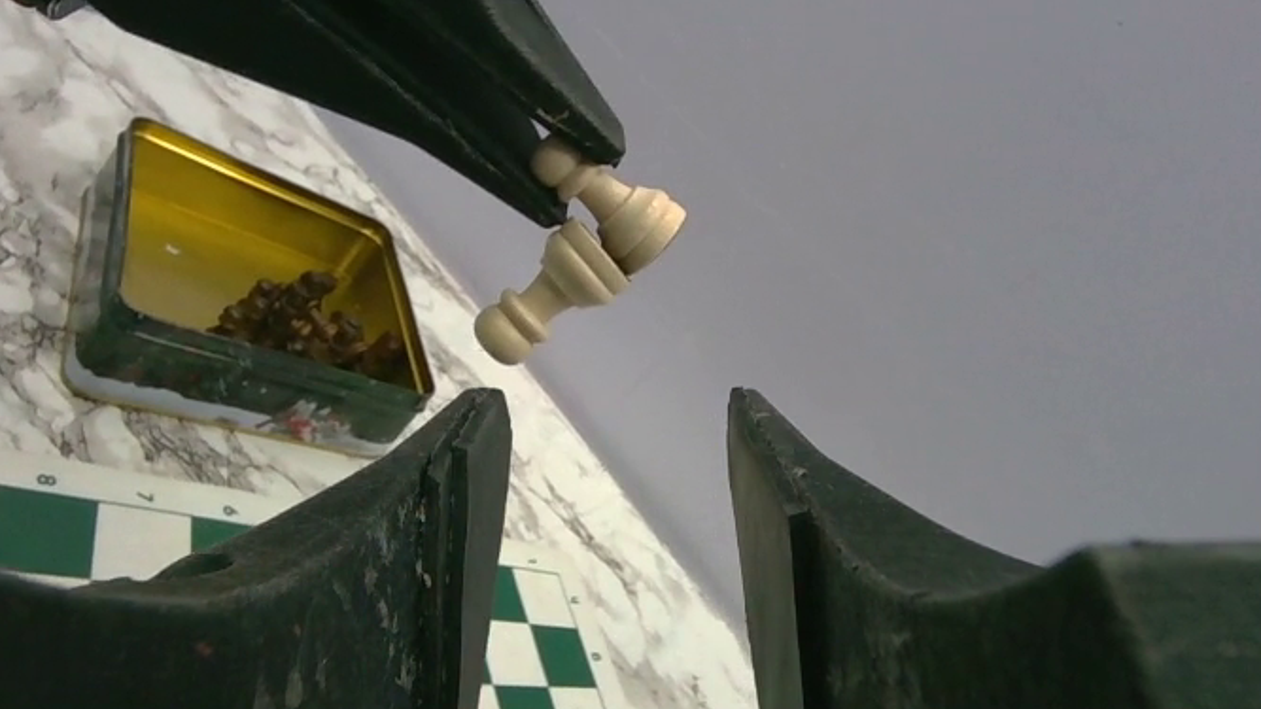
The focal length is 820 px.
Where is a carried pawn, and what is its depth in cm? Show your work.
Pixel: (581, 280)
Opposite edges: (483, 343), (604, 249)
Size in pixels = sqrt((604 - 483)**2 + (343 - 249)**2) = 153 px
Actual size ~ 2.7 cm
Depth = focal length * actual size / size in pixels = 820 * 2.7 / 153 = 14.5 cm
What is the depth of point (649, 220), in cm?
14.1
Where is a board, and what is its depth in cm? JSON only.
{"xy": [69, 522], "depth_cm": 32.0}
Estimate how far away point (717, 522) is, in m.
0.62
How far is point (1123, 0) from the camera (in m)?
0.49
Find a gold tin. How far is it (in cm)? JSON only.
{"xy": [201, 227], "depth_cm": 50.3}
